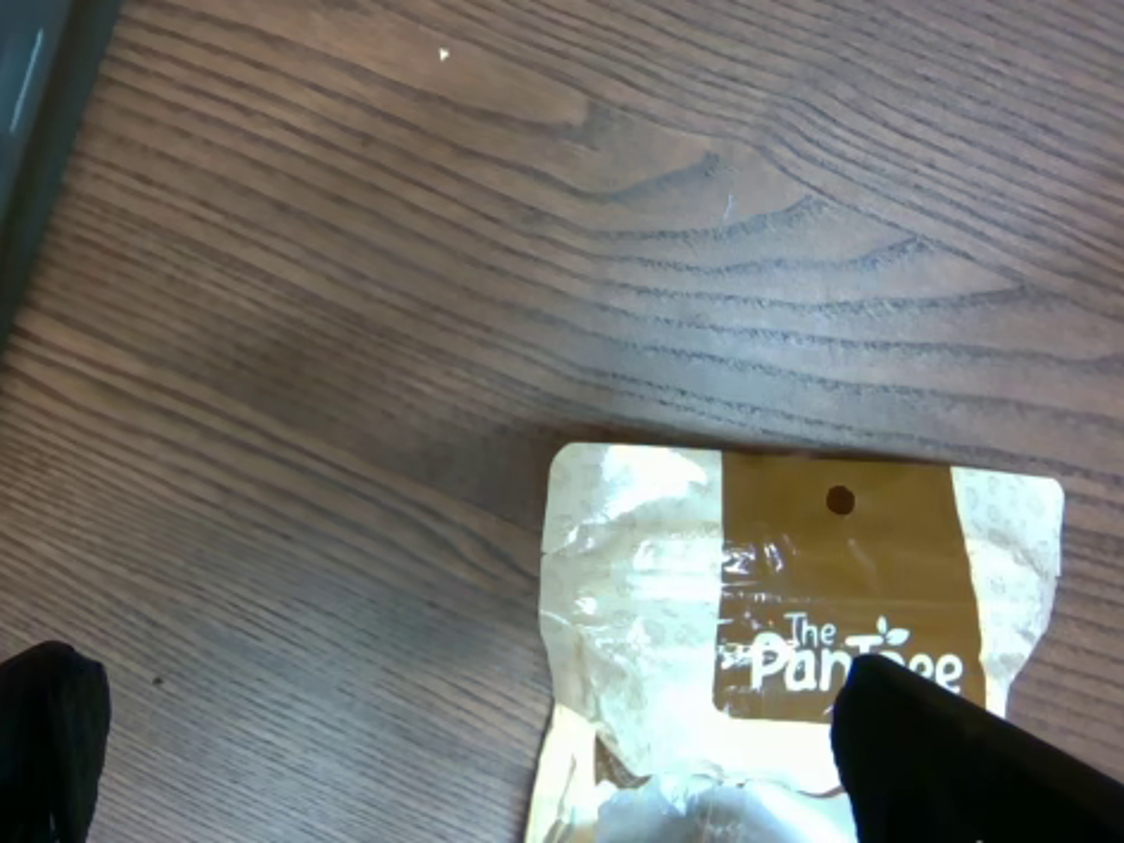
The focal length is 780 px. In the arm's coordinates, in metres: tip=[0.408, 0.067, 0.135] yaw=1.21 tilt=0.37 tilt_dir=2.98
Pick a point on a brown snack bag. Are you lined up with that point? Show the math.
Brown snack bag: at (746, 567)
Spot straight below the gripper: (490, 483)
Gap right in the picture: about 0.064 m
Gap up in the picture: about -0.011 m
Picture right, in the arm's axes = (cos(yaw), sin(yaw)) = (cos(1.21), sin(1.21)) = (0.353, 0.936)
Picture up, in the arm's axes = (-sin(yaw), cos(yaw)) = (-0.936, 0.353)
Move = gap right * picture right + gap up * picture up = 0.064 * (0.353, 0.936) + (-0.011) * (-0.936, 0.353) = (0.033, 0.056) m
Target = tip + move = (0.408, 0.067) + (0.033, 0.056) = (0.441, 0.123) m
Length of the move = sqrt(0.033^2 + 0.056^2) = 0.065 m
Lined up (within 0.02 m)? 0.065 >= 0.02, so no
